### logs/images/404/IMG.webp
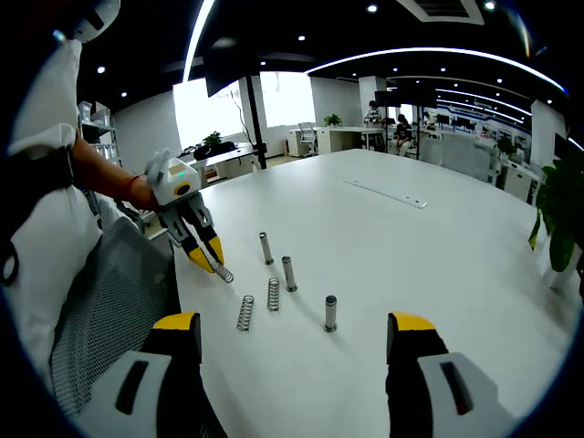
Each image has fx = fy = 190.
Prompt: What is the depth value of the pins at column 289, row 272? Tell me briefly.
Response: Somewhere near 25.5 cm.

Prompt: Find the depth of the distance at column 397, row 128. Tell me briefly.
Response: 345.2 cm, roughly.

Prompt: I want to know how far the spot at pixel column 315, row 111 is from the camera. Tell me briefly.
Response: The depth is 498.3 cm.

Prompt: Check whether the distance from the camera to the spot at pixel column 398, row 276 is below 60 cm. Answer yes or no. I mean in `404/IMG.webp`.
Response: Yes

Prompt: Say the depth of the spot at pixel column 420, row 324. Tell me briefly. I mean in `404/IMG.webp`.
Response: Its depth is about 7.9 cm.

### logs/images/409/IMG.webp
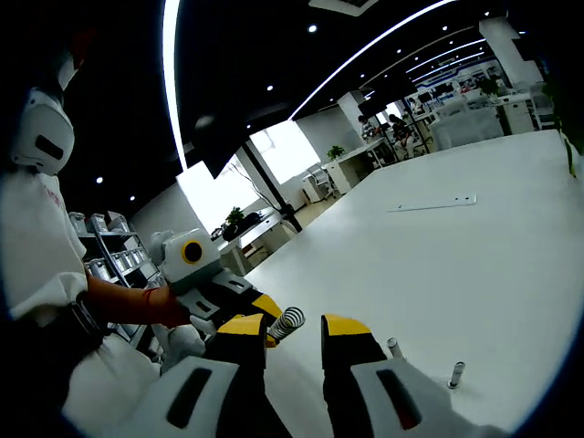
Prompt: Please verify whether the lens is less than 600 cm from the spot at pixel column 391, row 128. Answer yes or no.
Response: Yes

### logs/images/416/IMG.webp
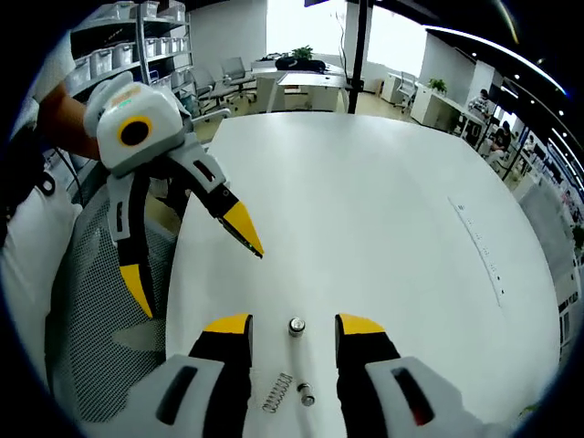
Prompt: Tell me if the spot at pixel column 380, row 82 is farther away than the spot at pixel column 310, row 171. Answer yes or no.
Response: Yes

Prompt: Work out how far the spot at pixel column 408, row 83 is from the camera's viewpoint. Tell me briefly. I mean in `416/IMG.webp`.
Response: Maybe 261.4 cm.

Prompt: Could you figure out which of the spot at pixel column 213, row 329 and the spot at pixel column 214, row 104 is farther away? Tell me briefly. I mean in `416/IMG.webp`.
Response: the spot at pixel column 214, row 104

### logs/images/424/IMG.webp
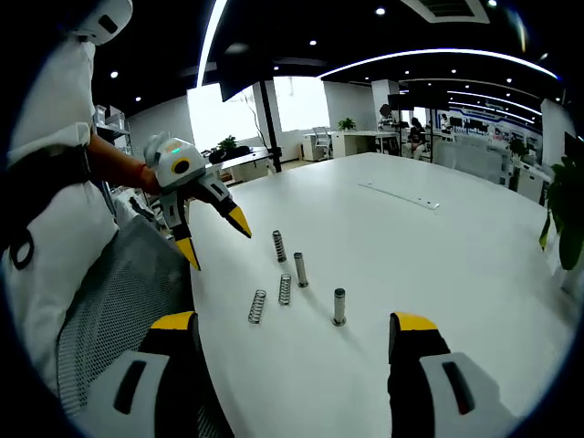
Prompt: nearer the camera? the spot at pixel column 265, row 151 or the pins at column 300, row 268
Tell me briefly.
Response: The pins at column 300, row 268, I think.

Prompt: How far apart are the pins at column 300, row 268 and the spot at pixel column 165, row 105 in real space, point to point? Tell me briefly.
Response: Looks like 510.9 cm.

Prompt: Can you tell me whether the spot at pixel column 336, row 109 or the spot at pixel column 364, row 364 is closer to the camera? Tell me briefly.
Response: Should be the spot at pixel column 364, row 364.

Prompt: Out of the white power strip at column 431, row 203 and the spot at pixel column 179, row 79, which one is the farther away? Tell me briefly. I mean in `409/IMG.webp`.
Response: That's the spot at pixel column 179, row 79.

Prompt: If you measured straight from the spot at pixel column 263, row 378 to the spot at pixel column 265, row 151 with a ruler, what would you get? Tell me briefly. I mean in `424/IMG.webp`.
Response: Approximately 125.0 cm.

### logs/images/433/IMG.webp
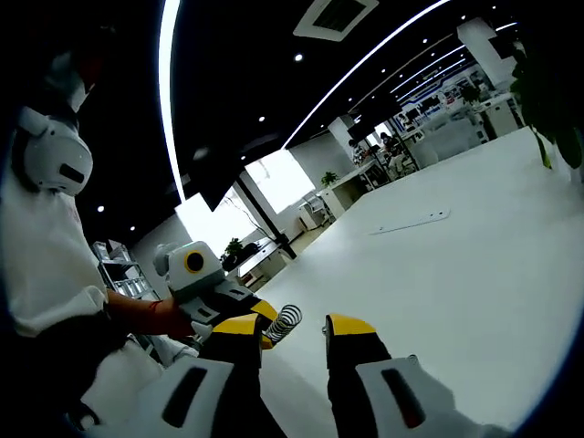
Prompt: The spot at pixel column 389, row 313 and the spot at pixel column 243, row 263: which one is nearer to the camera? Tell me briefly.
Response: Pretty sure it's the spot at pixel column 389, row 313.

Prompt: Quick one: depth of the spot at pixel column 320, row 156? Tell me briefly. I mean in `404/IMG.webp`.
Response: Depth: 107.2 cm.

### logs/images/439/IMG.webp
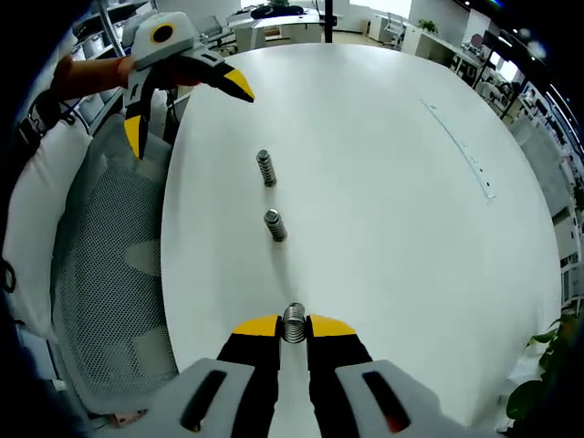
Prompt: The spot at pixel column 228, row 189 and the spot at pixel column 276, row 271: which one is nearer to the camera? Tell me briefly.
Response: the spot at pixel column 276, row 271

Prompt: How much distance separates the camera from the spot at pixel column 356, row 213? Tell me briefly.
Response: Close to 23.0 cm.

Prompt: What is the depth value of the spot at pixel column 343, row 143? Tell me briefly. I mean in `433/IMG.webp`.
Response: I'd say 552.3 cm.

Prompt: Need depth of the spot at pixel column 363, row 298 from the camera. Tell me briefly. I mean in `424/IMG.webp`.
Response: The camera is 23.9 cm from the spot at pixel column 363, row 298.

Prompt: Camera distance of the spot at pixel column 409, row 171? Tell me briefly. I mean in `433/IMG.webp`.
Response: It's about 368.0 cm away.

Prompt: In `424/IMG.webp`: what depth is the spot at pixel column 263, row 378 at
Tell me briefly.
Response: 15.9 cm, roughly.

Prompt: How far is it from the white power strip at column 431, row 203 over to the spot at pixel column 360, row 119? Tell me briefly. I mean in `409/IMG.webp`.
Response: Looks like 436.5 cm.

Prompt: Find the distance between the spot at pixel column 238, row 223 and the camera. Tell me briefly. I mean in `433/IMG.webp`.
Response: Maybe 472.4 cm.

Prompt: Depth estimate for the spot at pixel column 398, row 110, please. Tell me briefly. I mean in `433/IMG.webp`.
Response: I'd say 215.3 cm.

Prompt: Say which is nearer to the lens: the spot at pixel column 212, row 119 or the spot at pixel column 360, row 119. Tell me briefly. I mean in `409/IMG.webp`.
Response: Going with the spot at pixel column 212, row 119.

